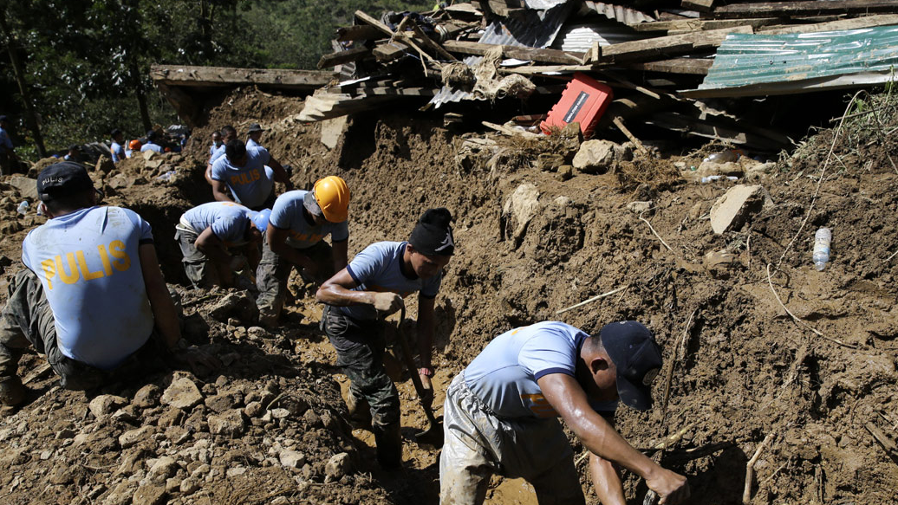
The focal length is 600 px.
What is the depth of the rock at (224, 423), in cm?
334.0
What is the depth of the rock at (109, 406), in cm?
340.0
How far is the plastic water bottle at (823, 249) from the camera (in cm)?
362.3
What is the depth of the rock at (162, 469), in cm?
297.3
